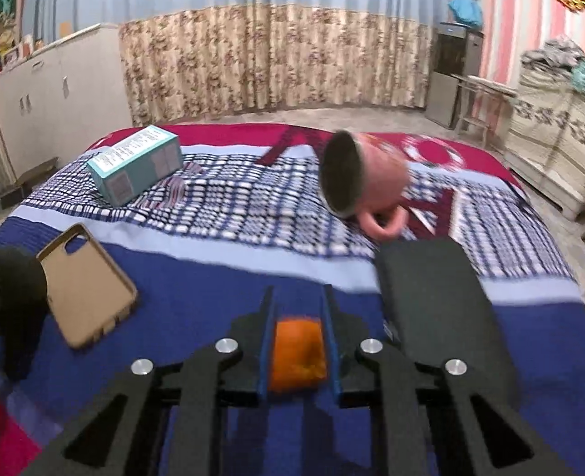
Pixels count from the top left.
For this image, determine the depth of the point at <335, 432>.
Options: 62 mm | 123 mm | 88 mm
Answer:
123 mm
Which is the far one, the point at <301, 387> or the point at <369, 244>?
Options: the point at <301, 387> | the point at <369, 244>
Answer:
the point at <369, 244>
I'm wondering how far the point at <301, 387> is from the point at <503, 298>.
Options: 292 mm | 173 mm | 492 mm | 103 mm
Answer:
173 mm
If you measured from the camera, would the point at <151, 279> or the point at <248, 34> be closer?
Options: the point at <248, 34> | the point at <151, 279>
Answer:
the point at <151, 279>
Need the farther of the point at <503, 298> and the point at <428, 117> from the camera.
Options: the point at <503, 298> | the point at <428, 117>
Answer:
the point at <428, 117>
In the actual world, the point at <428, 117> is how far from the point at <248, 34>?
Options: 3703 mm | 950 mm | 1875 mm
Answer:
1875 mm
